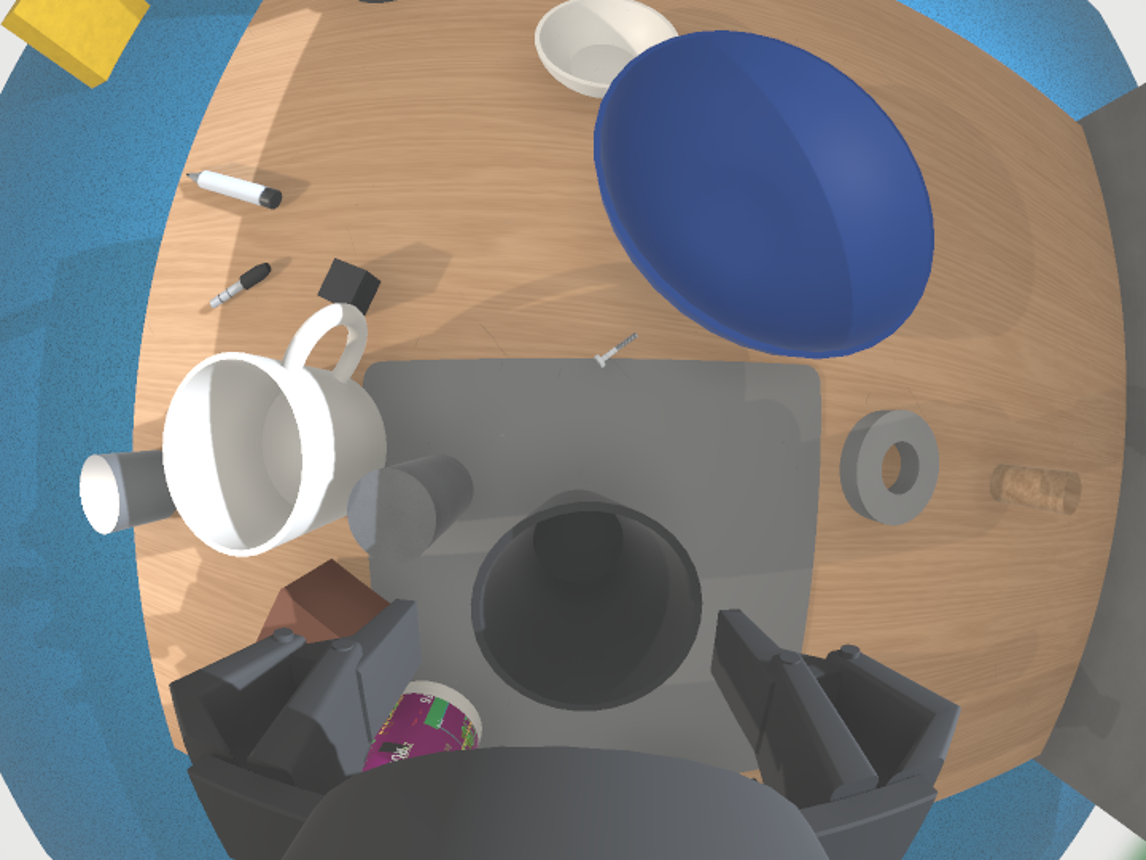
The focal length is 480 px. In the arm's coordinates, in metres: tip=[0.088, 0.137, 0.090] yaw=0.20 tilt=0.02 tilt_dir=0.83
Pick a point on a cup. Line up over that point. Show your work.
Cup: pixel (586, 604)
Going straight down, the gripper lands at: (564, 533)
Gap right in the picture ~ 0.011 m
Gap up in the picture ~ -0.031 m
Picture right, in the arm's axes = (cos(yaw), sin(yaw)) = (cos(0.20), sin(0.20)) = (0.980, 0.199)
Picture up, in the arm's axes = (-sin(yaw), cos(yaw)) = (-0.199, 0.980)
Move = gap right * picture right + gap up * picture up = 0.011 * (0.980, 0.199) + (-0.031) * (-0.199, 0.980) = (0.017, -0.028) m
Goal = tip + move = (0.088, 0.137) + (0.017, -0.028) = (0.105, 0.109) m
Length of the move = sqrt(0.017**2 + (-0.028)**2) = 0.033 m
Already lined up (within 0.02 m)? 0.033 >= 0.02, so no
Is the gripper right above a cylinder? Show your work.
Cylinder: pixel (408, 507)
Going straight down, the gripper lands at: (564, 533)
Gap right in the picture ~ -0.060 m
Gap up in the picture ~ 0.024 m
Picture right, in the arm's axes = (cos(yaw), sin(yaw)) = (cos(0.20), sin(0.20)) = (0.980, 0.199)
Picture up, in the arm's axes = (-sin(yaw), cos(yaw)) = (-0.199, 0.980)
Move = gap right * picture right + gap up * picture up = -0.060 * (0.980, 0.199) + 0.024 * (-0.199, 0.980) = (-0.064, 0.012) m
Goal = tip + move = (0.088, 0.137) + (-0.064, 0.012) = (0.024, 0.149) m
Length of the move = sqrt((-0.064)**2 + 0.012**2) = 0.065 m
Lined up (within 0.02 m)? 0.065 >= 0.02, so no
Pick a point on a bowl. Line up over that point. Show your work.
Bowl: pixel (764, 195)
Going straight down, the gripper lands at: (564, 533)
Gap right in the picture ~ 0.113 m
Gap up in the picture ~ 0.197 m
Picture right, in the arm's axes = (cos(yaw), sin(yaw)) = (cos(0.20), sin(0.20)) = (0.980, 0.199)
Picture up, in the arm's axes = (-sin(yaw), cos(yaw)) = (-0.199, 0.980)
Move = gap right * picture right + gap up * picture up = 0.113 * (0.980, 0.199) + 0.197 * (-0.199, 0.980) = (0.072, 0.216) m
Goal = tip + move = (0.088, 0.137) + (0.072, 0.216) = (0.160, 0.353) m
Length of the move = sqrt(0.072**2 + 0.216**2) = 0.228 m
Already lined up (within 0.02 m)? 0.228 >= 0.02, so no
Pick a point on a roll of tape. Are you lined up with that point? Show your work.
Roll of tape: pixel (868, 459)
Going straight down, the gripper lands at: (564, 533)
Gap right in the picture ~ 0.172 m
Gap up in the picture ~ 0.043 m
Picture right, in the arm's axes = (cos(yaw), sin(yaw)) = (cos(0.20), sin(0.20)) = (0.980, 0.199)
Picture up, in the arm's axes = (-sin(yaw), cos(yaw)) = (-0.199, 0.980)
Move = gap right * picture right + gap up * picture up = 0.172 * (0.980, 0.199) + 0.043 * (-0.199, 0.980) = (0.160, 0.076) m
Goal = tip + move = (0.088, 0.137) + (0.160, 0.076) = (0.248, 0.213) m
Length of the move = sqrt(0.160**2 + 0.076**2) = 0.177 m
Lined up (within 0.02 m)? 0.177 >= 0.02, so no
